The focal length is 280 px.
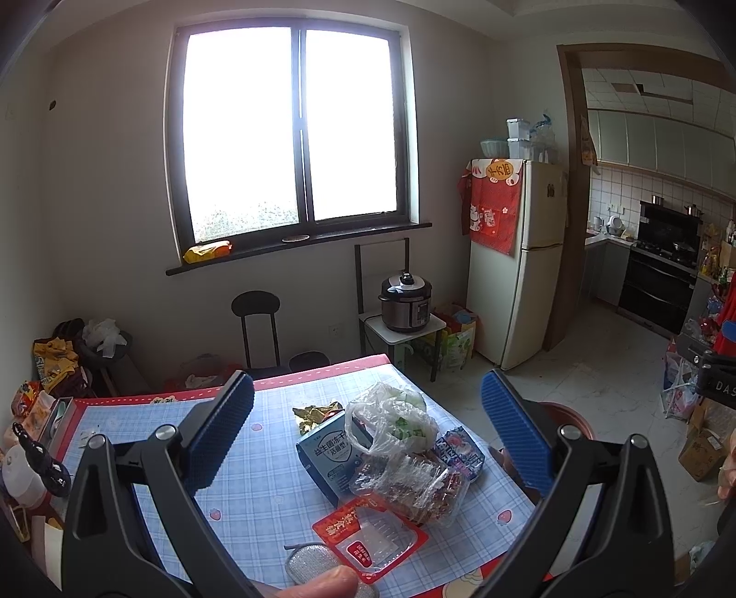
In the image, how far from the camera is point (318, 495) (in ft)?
1.406

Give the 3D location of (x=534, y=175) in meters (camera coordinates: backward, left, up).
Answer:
(-1.240, -0.893, 0.650)

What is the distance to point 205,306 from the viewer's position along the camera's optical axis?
131.1 centimetres

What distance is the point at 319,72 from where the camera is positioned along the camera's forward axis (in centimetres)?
126.6

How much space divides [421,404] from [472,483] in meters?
0.200

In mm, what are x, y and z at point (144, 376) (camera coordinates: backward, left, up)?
(-1218, 1312, -476)

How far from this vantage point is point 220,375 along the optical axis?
1.296m

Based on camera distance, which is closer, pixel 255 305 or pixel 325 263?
pixel 255 305

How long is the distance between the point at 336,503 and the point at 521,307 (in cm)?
154.5

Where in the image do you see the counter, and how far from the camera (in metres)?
(264,468), 0.480 metres

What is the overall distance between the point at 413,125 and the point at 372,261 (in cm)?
91.3

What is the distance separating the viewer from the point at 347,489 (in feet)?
1.342

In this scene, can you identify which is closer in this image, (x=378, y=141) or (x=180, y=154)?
(x=180, y=154)

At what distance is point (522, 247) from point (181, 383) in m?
2.046

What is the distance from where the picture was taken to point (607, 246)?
2.271 metres

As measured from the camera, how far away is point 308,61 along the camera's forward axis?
3.950ft

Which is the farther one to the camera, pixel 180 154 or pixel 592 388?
pixel 592 388

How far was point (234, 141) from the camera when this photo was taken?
1.220 m
